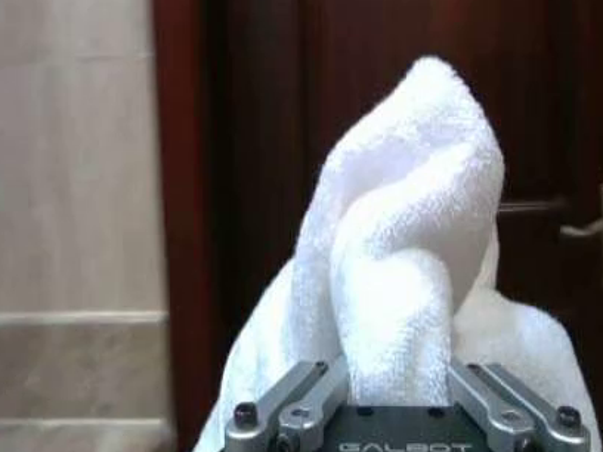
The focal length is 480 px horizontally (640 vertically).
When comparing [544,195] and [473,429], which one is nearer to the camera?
[473,429]

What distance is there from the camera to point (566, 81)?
0.688m

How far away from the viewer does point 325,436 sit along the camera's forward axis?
13.0cm

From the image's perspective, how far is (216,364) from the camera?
0.721 meters

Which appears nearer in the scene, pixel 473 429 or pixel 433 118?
pixel 473 429

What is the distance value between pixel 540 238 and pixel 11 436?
0.804 metres

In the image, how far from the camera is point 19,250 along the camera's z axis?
0.764 meters

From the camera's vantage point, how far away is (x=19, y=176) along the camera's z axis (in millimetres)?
757

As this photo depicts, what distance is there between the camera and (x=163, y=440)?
718mm

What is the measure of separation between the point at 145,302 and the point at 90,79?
254 millimetres

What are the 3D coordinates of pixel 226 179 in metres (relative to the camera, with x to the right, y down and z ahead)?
(-0.111, -0.056, 0.767)

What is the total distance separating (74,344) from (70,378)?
3.8 centimetres

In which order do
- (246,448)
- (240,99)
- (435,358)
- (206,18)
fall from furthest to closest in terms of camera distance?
(240,99), (206,18), (435,358), (246,448)

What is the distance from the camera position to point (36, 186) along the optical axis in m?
0.754

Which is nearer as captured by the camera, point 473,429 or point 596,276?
point 473,429

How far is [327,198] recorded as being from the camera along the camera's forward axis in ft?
0.626

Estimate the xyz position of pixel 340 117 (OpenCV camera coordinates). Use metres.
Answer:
(0.066, -0.131, 0.758)

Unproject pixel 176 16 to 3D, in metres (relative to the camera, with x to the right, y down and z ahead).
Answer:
(-0.167, -0.216, 0.672)

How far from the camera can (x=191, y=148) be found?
0.687 meters

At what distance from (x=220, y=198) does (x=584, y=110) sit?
57.2 centimetres

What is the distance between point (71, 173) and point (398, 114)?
66.6 cm

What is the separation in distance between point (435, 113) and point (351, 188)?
4.1 centimetres

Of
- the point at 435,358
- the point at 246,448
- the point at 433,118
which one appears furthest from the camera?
the point at 433,118
